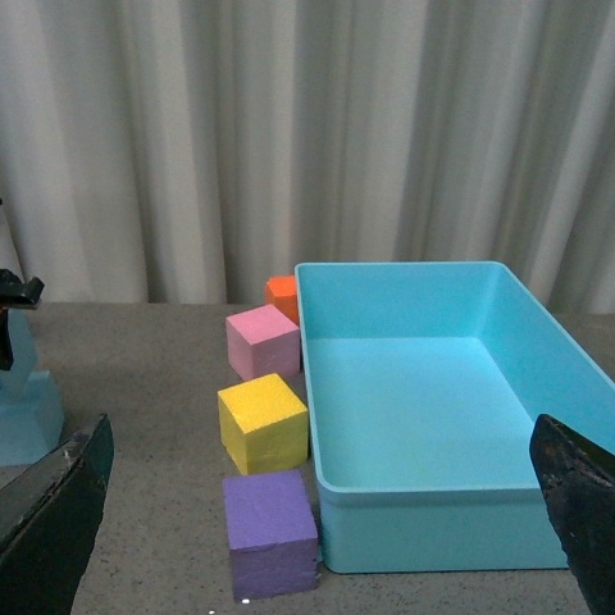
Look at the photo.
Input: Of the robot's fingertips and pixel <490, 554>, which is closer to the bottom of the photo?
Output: Pixel <490, 554> is closer to the bottom edge than the robot's fingertips.
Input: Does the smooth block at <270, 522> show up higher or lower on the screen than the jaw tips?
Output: In the image, the smooth block at <270, 522> appears lower than the jaw tips.
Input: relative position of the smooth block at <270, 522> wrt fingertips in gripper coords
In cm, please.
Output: 0.8 cm left, 22.2 cm down and 15.0 cm forward, relative to the hand.
